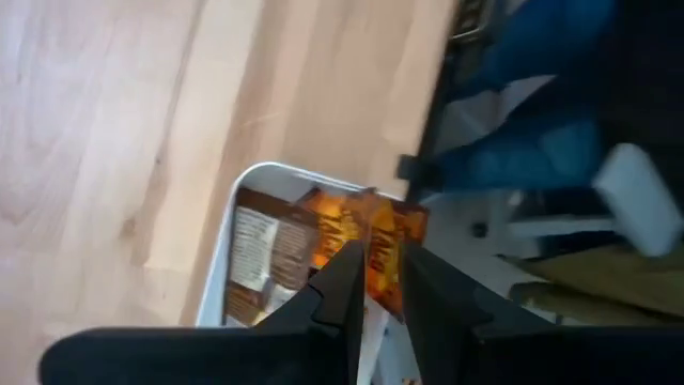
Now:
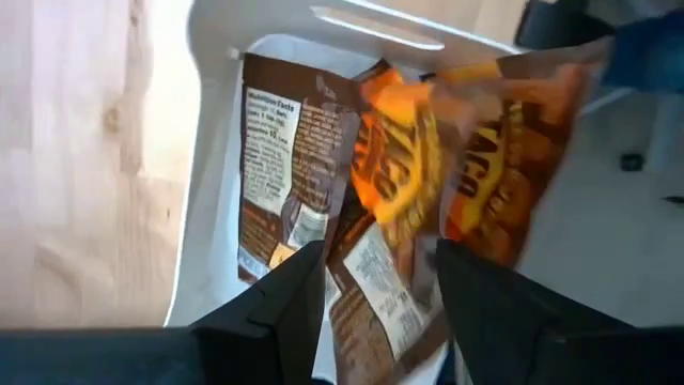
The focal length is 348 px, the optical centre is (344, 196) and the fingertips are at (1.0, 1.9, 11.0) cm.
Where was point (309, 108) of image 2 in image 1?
[284, 224]
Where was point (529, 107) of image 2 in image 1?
[405, 228]
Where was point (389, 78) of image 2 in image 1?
[321, 196]
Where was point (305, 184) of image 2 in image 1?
[281, 271]
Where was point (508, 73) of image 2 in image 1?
[395, 209]
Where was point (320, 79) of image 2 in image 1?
[291, 207]
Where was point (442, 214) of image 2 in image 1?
[366, 283]
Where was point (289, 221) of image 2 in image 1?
[267, 296]
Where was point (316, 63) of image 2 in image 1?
[281, 193]
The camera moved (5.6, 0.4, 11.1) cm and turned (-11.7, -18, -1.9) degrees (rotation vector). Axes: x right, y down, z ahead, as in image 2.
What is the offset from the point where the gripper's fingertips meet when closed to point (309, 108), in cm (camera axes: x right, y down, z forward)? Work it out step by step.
Match in image 1: (284, 224)
Lens distortion: small
Without the rotation = (284, 224) rotated by (11.7, 18, 1.9) degrees = (395, 152)
Shift in x = 395 − 309 = 86 px
Pixels from centre = 395 − 344 = 51 px
Depth = (focal length × move right − pixels from centre × move ahead) ÷ shift = (348 × 5.6 − 51 × 11.1) ÷ 86 = (1948.8 − 566.1) ÷ 86 = 1382.7 ÷ 86 = 16.1 cm
Right of the camera = (x − centre x) × depth ÷ focal length = (309 − 344) × 16.1 ÷ 348 = -1.6 cm
Down from the camera = (y − centre y) × depth ÷ focal length = (108 − 196) × 16.1 ÷ 348 = -4.1 cm
Offset = (right, down, depth) − fingertips = (-1.6, -4.1, 16.1) − (1.0, 1.9, 11.0) = (-2.6, -6.0, 5.1) cm
Is that point where the fingertips would close? no
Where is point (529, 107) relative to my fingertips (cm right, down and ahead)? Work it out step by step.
Match in image 1: (405, 228)
Lens distortion: small
Without the rotation = (405, 228) rotated by (11.7, 18, 1.9) degrees = (529, 160)
Shift in y = 160 − 107 = 53 px
Pixels from centre = 160 − 196 = -36 px
Depth = (focal length × move down − pixels from centre × move ahead) ÷ shift = (348 × 0.4 − (-36) × 11.1) ÷ 53 = (139.2 − (-399.6)) ÷ 53 = 538.8 ÷ 53 = 10.2 cm
Right of the camera = (x − centre x) × depth ÷ focal length = (529 − 344) × 10.2 ÷ 348 = 5.4 cm
Down from the camera = (y − centre y) × depth ÷ focal length = (107 − 196) × 10.2 ÷ 348 = -2.6 cm
Offset = (right, down, depth) − fingertips = (5.4, -2.6, 10.2) − (1.0, 1.9, 11.0) = (4.4, -4.5, -0.8) cm
Is that point where the fingertips would close? no
